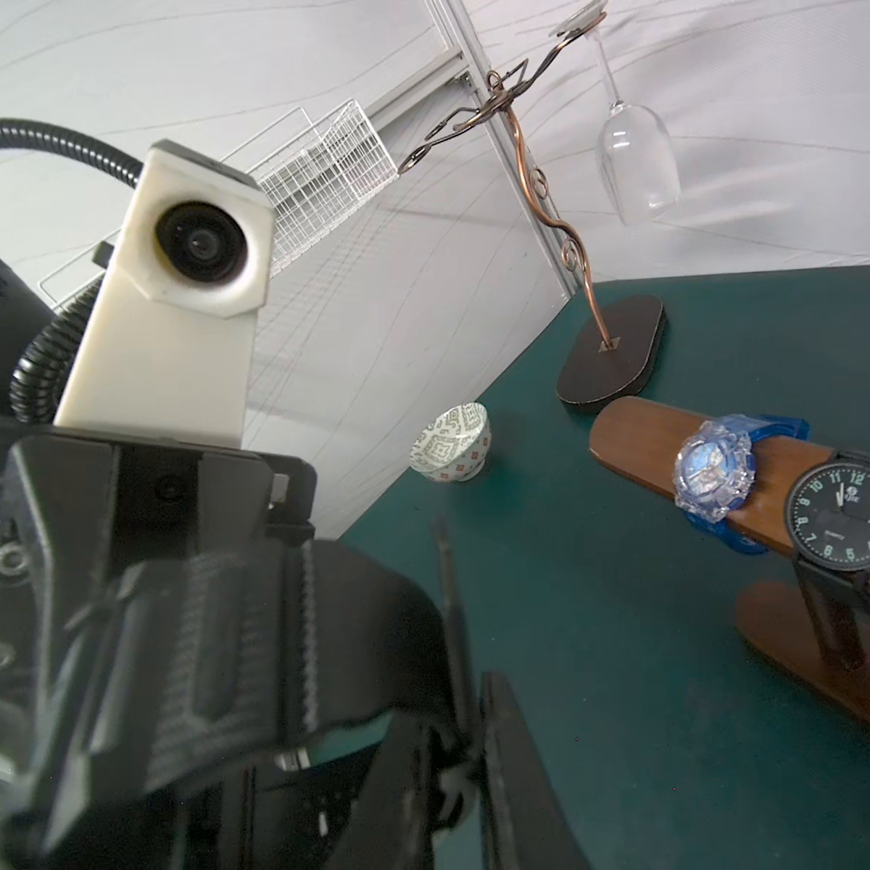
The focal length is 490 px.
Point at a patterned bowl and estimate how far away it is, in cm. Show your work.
Position in the image: (455, 430)
Opposite edges: (431, 480), (481, 405)
Span in the image = √((481 - 431)² + (480 - 405)²) = 90 px
Actual span ≈ 11.7 cm
Distance from the camera = focal length × actual span / span in the image = 490 × 11.7 / 90 = 63.7 cm
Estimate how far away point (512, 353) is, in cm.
85.5
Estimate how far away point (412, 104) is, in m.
0.665
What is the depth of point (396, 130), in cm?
67.7
